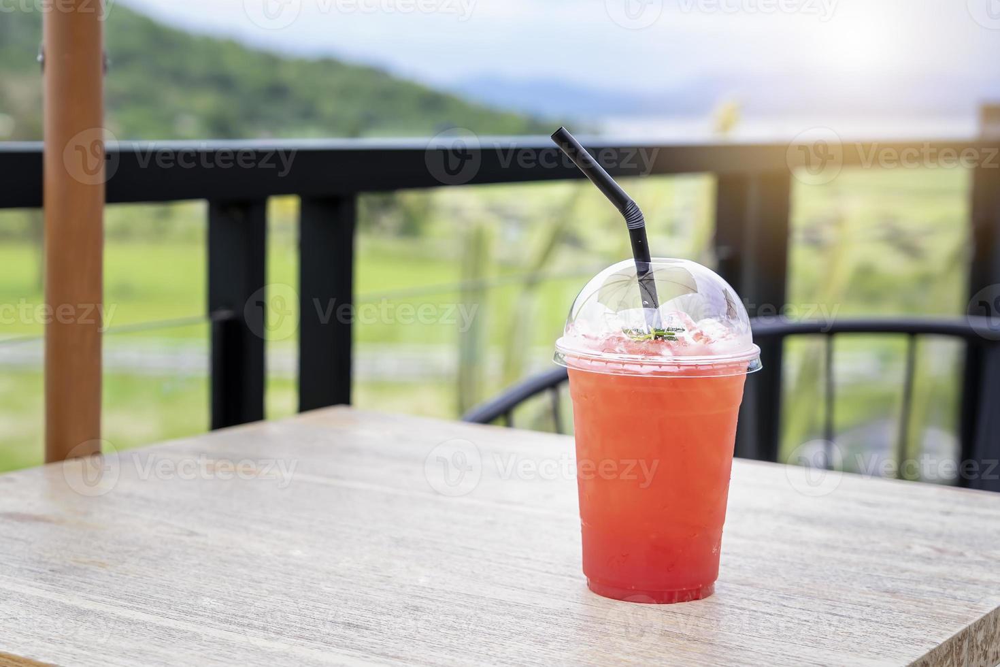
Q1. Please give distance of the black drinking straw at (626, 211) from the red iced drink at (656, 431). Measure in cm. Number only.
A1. 10.7

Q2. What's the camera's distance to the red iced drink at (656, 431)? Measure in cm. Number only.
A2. 76.2

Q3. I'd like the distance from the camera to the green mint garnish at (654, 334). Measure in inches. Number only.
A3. 30.0

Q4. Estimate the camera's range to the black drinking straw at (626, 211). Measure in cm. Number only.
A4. 77.1

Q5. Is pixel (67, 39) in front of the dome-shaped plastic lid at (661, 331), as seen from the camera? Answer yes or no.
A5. No.

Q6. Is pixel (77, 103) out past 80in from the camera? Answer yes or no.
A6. No.

